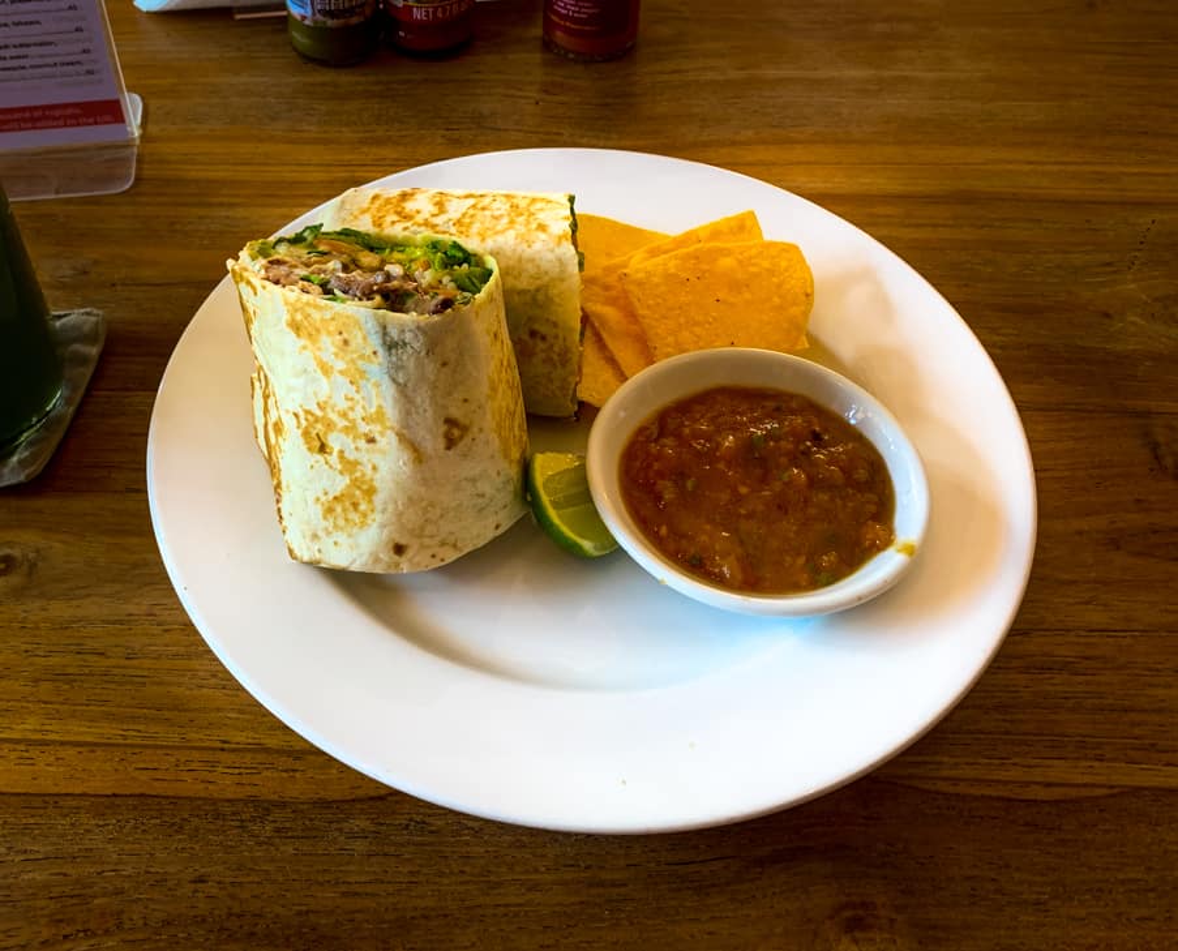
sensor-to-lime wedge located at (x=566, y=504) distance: 0.461 meters
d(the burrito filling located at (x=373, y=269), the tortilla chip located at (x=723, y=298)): 0.120 meters
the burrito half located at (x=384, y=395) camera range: 0.430 meters
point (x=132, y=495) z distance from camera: 0.484 meters
